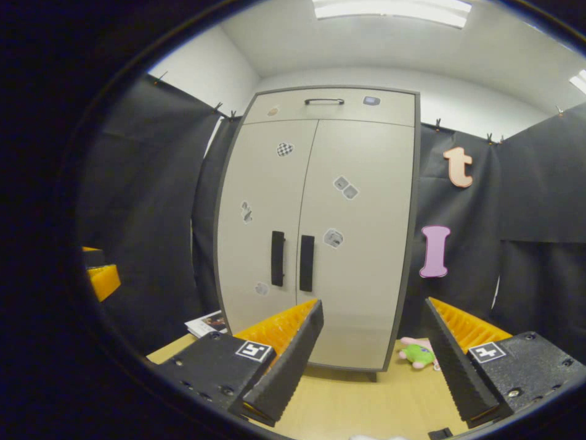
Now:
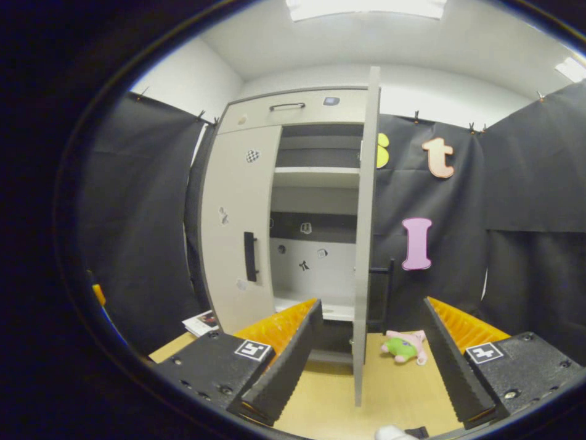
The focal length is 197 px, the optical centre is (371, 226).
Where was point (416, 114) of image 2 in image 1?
[438, 122]
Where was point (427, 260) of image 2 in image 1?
[444, 268]
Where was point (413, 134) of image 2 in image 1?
[434, 142]
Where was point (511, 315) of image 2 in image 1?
[521, 322]
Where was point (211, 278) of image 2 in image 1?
[225, 279]
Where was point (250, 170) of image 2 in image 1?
[281, 163]
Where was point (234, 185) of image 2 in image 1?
[262, 179]
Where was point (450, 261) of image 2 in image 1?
[465, 270]
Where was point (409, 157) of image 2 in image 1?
[430, 164]
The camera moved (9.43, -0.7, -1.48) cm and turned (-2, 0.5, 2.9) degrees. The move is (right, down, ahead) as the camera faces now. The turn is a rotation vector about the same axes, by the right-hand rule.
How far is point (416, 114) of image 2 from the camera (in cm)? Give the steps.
Same point in image 1: (438, 122)
Lens distortion: too large to triangulate
Depth by eye ≈ 107.5 cm
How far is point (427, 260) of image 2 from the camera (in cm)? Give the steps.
Same point in image 1: (444, 268)
Lens distortion: too large to triangulate
Depth by eye ≈ 103.3 cm
